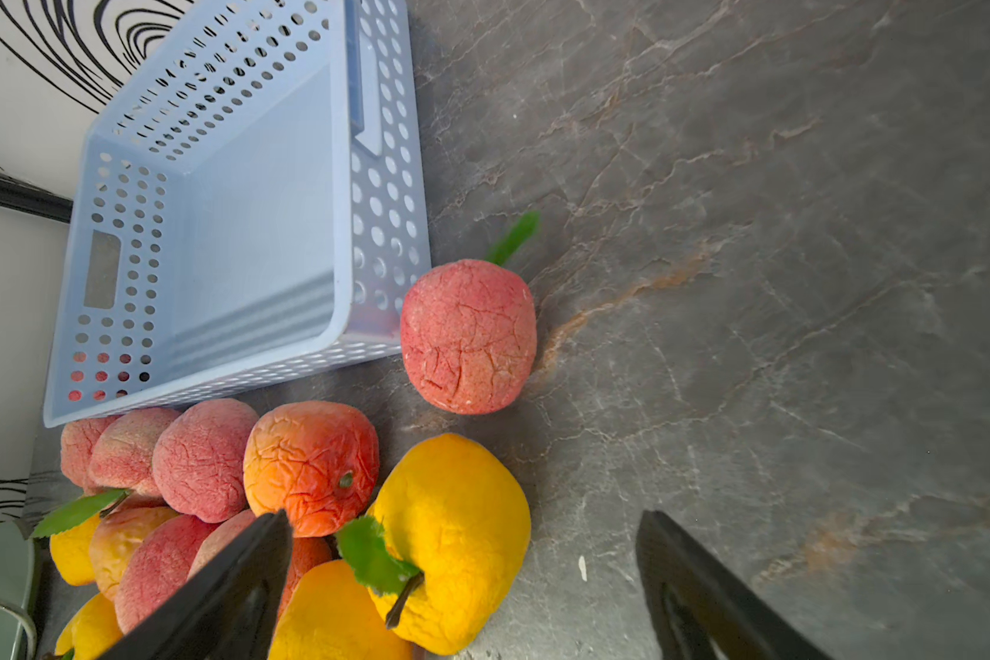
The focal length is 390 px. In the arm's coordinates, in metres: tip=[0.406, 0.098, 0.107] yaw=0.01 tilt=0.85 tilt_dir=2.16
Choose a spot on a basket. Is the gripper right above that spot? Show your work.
Basket: at (246, 260)
Going straight down, the gripper lands at: (581, 471)
Error right in the picture ≈ -0.274 m
Error up in the picture ≈ 0.136 m
Picture right, in the arm's axes = (cos(yaw), sin(yaw)) = (cos(0.01), sin(0.01)) = (1.000, 0.010)
Picture up, in the arm's axes = (-sin(yaw), cos(yaw)) = (-0.010, 1.000)
Move = error right × picture right + error up × picture up = -0.274 × (1.000, 0.010) + 0.136 × (-0.010, 1.000) = (-0.275, 0.133) m
New position = tip + move = (0.406, 0.098) + (-0.275, 0.133) = (0.131, 0.231) m
Length of the move = √((-0.275)² + 0.133²) = 0.305 m
Lined up (within 0.02 m)? 0.305 ≥ 0.02, so no
